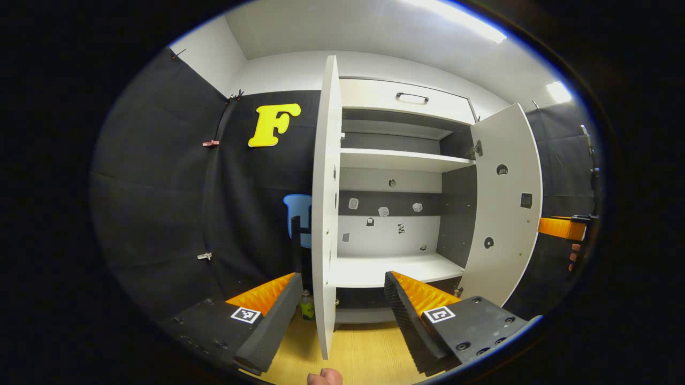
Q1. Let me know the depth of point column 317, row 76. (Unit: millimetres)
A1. 874 millimeters

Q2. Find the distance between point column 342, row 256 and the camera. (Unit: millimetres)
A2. 764 millimeters

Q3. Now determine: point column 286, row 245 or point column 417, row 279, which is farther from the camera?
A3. Point column 286, row 245

